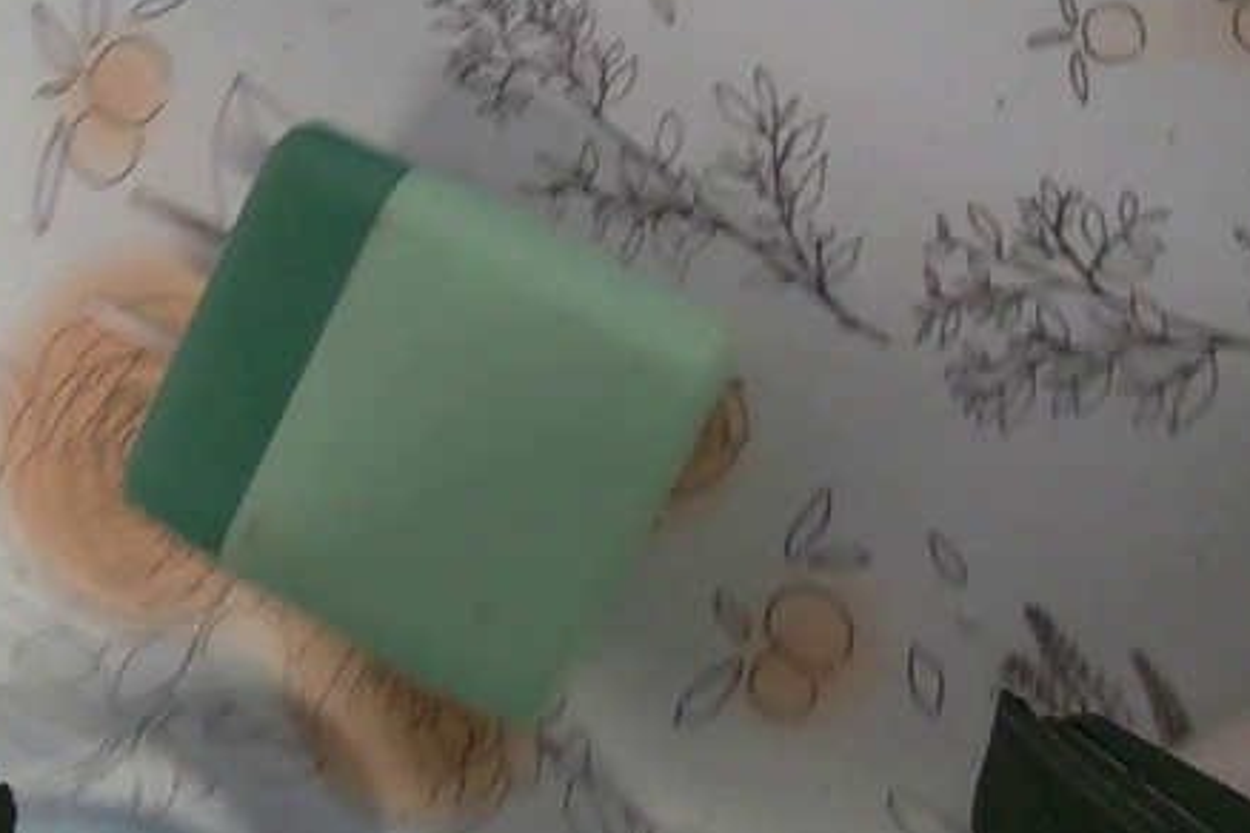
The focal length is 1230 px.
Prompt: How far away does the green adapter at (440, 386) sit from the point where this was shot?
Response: 10.4 centimeters

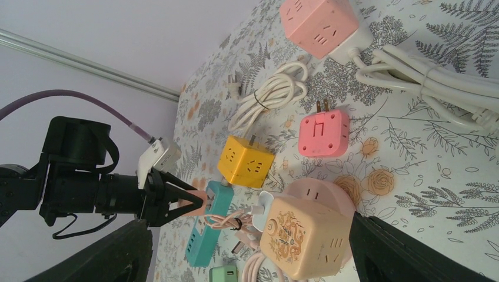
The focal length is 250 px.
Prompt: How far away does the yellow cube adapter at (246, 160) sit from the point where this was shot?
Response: 36.5 centimeters

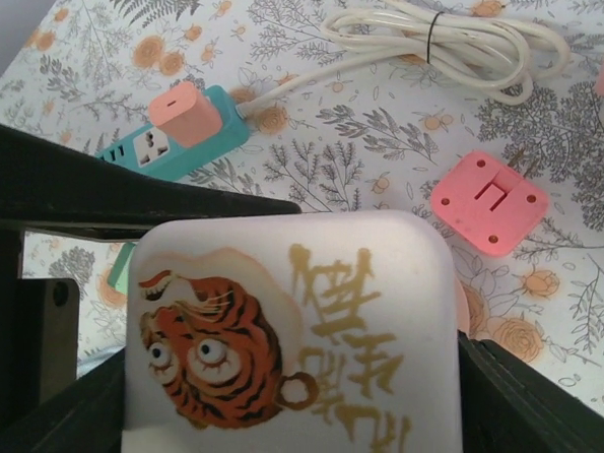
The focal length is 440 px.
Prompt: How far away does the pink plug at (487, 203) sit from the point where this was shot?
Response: 29.1 centimeters

